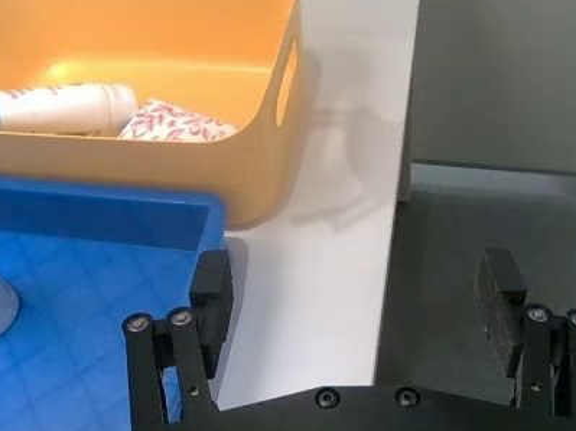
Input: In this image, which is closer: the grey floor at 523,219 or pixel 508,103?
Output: pixel 508,103
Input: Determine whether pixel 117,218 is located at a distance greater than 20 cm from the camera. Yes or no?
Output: yes
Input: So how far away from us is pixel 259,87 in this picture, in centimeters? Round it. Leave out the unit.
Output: 51
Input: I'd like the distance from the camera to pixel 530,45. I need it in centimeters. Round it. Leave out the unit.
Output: 98
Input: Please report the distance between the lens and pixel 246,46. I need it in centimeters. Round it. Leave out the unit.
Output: 48
